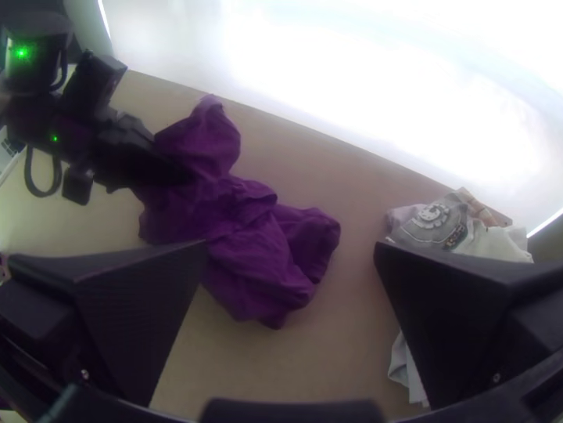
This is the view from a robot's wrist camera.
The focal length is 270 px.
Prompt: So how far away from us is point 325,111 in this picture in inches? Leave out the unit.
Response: 27.8

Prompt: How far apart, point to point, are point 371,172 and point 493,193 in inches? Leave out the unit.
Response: 18.2

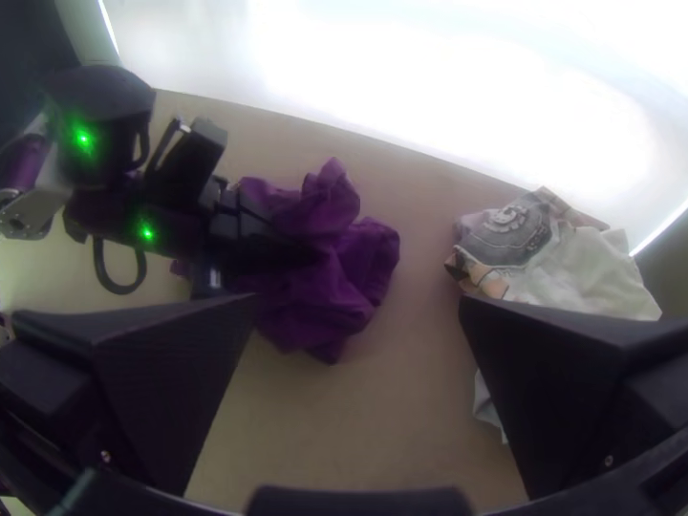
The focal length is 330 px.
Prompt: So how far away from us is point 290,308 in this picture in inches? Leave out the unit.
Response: 11.9

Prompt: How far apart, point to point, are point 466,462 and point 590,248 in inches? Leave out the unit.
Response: 11.1

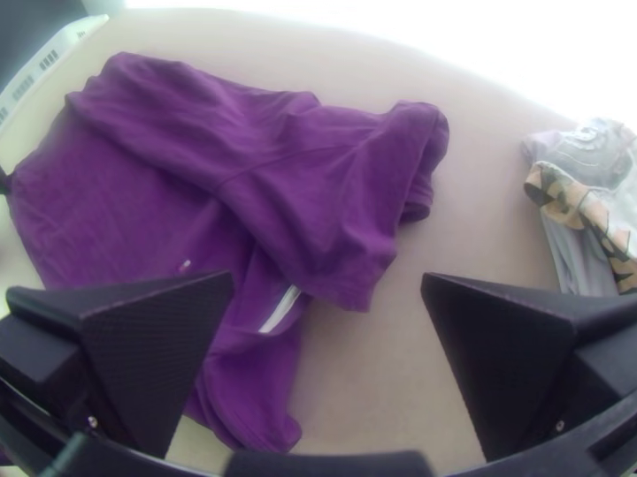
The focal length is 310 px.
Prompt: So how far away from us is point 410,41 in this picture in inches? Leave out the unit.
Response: 14.1

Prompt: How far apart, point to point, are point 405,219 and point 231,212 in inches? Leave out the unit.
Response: 5.8

